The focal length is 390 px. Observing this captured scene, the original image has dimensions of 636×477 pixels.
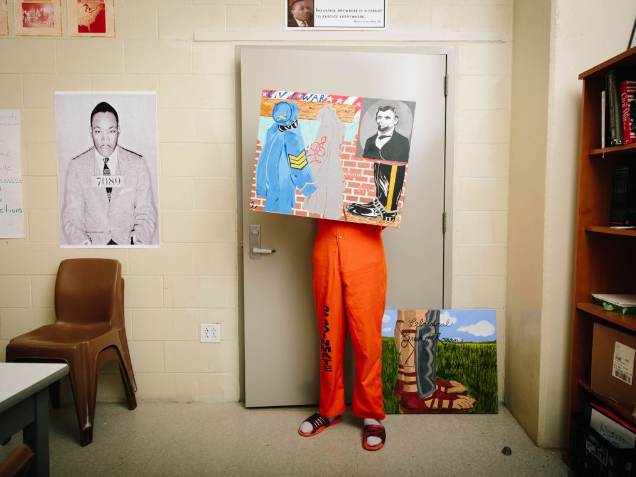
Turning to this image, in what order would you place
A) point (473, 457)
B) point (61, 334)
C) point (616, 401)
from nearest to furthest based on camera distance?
point (616, 401)
point (473, 457)
point (61, 334)

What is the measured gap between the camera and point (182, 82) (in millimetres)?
2232

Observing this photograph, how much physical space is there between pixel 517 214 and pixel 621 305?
0.71 m

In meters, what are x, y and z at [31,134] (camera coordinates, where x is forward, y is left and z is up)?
(2.27, 1.63, 0.59)

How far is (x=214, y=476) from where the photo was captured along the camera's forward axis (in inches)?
66.2

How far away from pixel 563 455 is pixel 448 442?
502 millimetres

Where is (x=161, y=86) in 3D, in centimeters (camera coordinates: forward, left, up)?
(223, 89, 86)

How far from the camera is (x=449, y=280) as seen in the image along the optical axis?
223cm

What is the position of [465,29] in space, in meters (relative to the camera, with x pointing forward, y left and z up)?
(2.16, -0.83, 1.18)

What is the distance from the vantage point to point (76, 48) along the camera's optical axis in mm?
2231

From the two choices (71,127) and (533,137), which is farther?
(71,127)

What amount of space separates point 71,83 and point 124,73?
0.31 m

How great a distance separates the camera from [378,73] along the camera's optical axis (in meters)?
2.12

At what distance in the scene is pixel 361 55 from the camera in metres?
2.11

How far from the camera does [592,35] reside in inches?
67.2

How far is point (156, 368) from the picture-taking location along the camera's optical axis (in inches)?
91.9

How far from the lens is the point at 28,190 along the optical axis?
2.30 meters

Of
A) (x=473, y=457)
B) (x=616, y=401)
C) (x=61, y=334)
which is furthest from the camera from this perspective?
(x=61, y=334)

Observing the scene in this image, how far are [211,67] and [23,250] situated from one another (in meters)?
1.52

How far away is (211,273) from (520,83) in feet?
6.61

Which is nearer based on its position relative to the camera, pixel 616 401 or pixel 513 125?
pixel 616 401

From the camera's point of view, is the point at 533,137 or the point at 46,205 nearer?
the point at 533,137

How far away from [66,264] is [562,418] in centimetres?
273
